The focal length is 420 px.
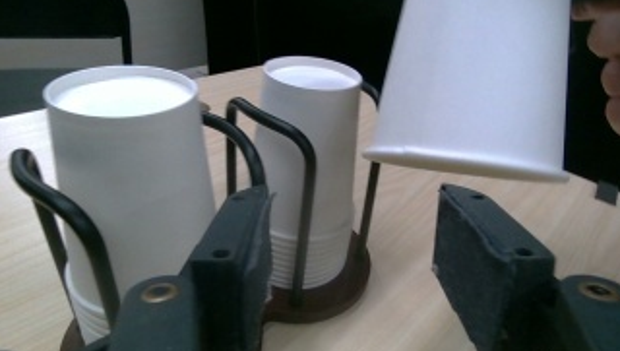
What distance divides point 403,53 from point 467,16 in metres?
0.023

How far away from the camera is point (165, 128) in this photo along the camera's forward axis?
154mm

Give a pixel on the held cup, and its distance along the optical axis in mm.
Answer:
(485, 55), 134 mm

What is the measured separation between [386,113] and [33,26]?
0.897m

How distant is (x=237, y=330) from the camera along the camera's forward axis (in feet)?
0.249

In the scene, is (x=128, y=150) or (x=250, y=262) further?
(x=128, y=150)

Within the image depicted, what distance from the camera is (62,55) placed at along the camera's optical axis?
1.459m

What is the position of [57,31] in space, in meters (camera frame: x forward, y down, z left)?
(0.823, -0.278, 0.491)

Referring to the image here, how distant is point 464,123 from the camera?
0.133 metres

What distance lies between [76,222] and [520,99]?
148 mm

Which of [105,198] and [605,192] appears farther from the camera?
[605,192]

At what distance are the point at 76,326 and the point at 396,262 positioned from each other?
21.5 cm

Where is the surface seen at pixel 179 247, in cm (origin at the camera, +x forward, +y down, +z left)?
(17.5, 3.0, 5.5)

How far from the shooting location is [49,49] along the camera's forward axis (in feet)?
4.664

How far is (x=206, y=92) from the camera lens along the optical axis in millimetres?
563

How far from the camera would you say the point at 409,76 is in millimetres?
145

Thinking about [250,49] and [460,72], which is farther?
[250,49]

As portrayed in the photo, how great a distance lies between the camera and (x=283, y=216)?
0.794ft
